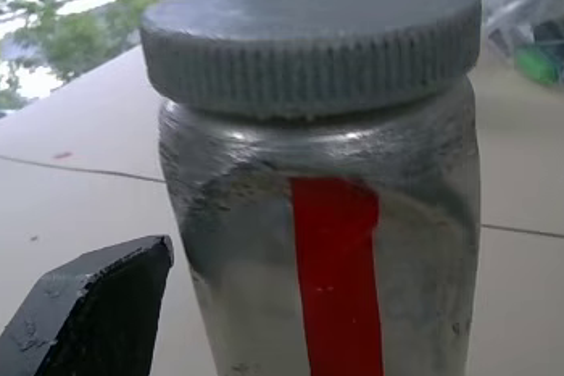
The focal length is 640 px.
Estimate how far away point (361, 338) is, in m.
0.096
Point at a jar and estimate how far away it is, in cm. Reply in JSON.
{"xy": [319, 321], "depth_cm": 9.4}
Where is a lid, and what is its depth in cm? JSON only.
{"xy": [310, 37], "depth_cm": 7.4}
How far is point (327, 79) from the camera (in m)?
0.075
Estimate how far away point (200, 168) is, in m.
0.082
